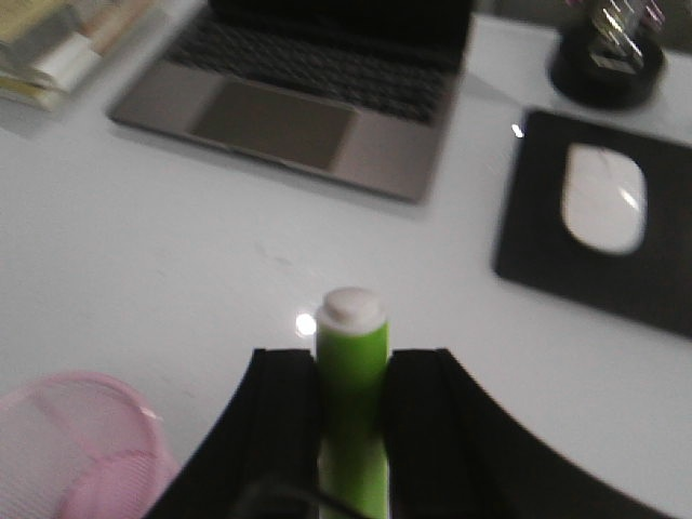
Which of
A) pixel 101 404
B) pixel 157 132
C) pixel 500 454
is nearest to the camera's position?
pixel 500 454

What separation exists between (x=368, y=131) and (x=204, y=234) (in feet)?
0.579

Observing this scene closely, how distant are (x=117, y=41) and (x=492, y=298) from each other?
46.9cm

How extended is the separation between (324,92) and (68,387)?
368 mm

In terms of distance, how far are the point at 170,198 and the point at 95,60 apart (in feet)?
0.659

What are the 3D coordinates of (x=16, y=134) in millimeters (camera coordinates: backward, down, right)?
(-491, -103, -298)

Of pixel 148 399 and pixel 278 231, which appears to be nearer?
pixel 148 399

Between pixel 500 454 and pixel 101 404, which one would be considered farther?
pixel 101 404

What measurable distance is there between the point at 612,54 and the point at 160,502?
22.57 inches

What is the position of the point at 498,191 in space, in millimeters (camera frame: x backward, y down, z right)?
(-461, -48, 135)

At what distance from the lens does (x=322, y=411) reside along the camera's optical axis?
4.31 inches

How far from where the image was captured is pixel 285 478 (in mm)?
77

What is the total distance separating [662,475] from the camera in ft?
1.051

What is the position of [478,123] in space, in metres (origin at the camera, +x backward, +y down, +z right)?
(-0.515, -0.119, 0.131)

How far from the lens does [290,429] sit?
88 mm

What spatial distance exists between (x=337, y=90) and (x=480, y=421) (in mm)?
475

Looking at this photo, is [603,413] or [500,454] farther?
[603,413]

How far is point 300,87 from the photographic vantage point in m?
0.528

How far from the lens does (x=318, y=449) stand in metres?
0.097

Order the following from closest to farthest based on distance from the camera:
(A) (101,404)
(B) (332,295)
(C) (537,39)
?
1. (B) (332,295)
2. (A) (101,404)
3. (C) (537,39)

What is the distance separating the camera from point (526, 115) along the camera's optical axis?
523 millimetres

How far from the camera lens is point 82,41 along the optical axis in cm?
51.6

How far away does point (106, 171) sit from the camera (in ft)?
1.529
